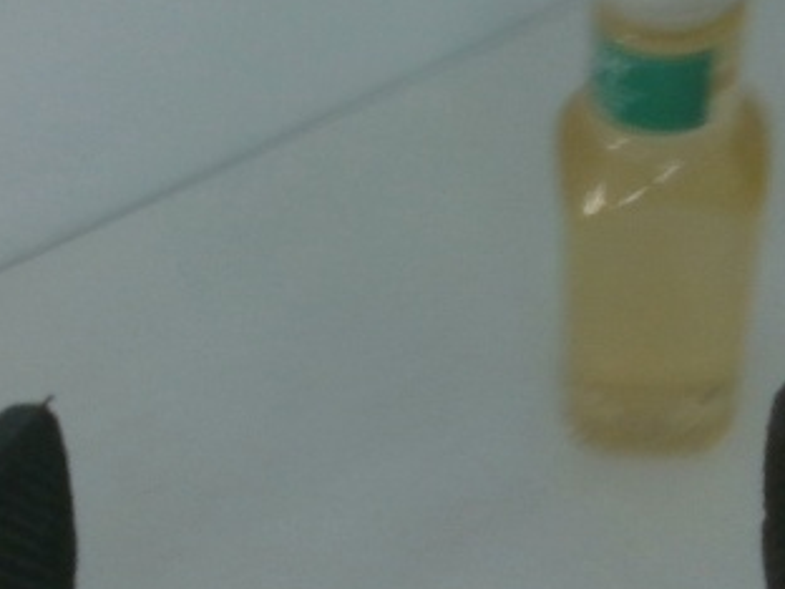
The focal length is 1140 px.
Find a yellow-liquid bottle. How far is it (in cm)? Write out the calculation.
Pixel: (660, 197)
Edge pixels: (557, 169), (768, 169)
Size in pixels = 768 - 557 = 211 px
True size ≈ 6.1 cm
Distance = focal length · true size / size in pixels = 1140 · 6.1 / 211 = 33.0 cm
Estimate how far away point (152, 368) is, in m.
0.464
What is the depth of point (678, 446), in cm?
40.3
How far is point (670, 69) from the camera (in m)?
0.299
